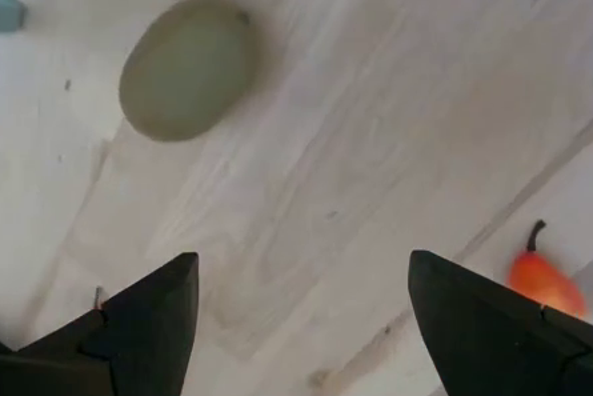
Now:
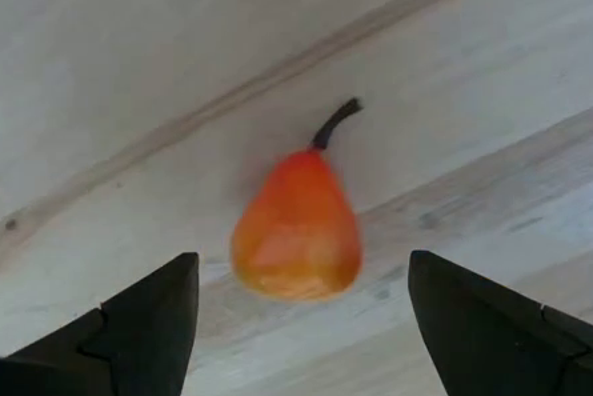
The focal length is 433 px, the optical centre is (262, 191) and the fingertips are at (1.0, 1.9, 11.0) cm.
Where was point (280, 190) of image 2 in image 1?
[519, 277]
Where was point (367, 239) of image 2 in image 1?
[584, 290]
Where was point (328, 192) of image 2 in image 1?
[546, 271]
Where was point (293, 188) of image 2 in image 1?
[526, 274]
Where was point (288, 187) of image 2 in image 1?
[523, 274]
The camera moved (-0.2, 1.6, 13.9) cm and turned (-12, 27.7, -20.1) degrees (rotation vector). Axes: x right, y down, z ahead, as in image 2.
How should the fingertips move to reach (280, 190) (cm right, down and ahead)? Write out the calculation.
In image 1: (519, 277)
Lens distortion: small, but the shift is too small to rely on once the turn is undone
Depth by eye ~ 10.4 cm
Right of the camera = (x - centre x) * depth / focal length = (280 - 262) * 10.4 / 433 = 0.4 cm
Down from the camera = (y - centre y) * depth / focal length = (190 - 191) * 10.4 / 433 = 0.0 cm
From the fingertips = (right, down, depth) - fingertips = (0.4, 0.0, 10.4) - (1.0, 1.9, 11.0) = (-0.6, -1.9, -0.6) cm
Is that point where the fingertips would close? no
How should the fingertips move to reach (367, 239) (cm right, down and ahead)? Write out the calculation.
In image 1: (584, 290)
Lens distortion: too large to triangulate
Depth by eye ~ 12.4 cm
Right of the camera = (x - centre x) * depth / focal length = (367 - 262) * 12.4 / 433 = 3.0 cm
Down from the camera = (y - centre y) * depth / focal length = (239 - 191) * 12.4 / 433 = 1.4 cm
From the fingertips = (right, down, depth) - fingertips = (3.0, 1.4, 12.4) - (1.0, 1.9, 11.0) = (2.0, -0.5, 1.4) cm
Is that point where the fingertips would close? no
